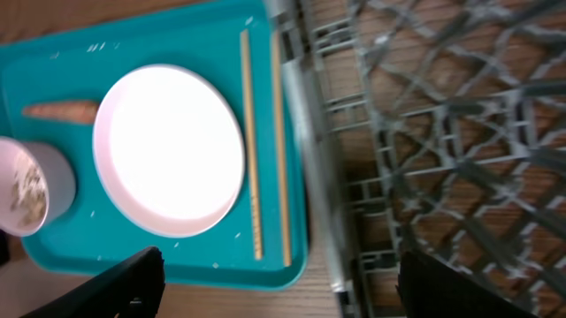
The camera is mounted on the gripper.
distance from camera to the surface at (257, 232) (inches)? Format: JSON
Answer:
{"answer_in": 12.4}
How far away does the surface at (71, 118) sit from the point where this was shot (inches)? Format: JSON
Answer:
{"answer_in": 12.9}
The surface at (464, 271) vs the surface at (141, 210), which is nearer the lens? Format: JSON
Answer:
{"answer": "surface at (464, 271)"}
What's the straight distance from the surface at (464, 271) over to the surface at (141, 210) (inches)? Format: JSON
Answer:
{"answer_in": 13.5}
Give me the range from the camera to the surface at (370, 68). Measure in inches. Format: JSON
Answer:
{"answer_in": 10.0}
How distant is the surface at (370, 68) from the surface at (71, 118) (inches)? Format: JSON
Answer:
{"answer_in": 13.1}
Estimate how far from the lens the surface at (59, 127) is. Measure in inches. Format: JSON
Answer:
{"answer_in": 14.4}
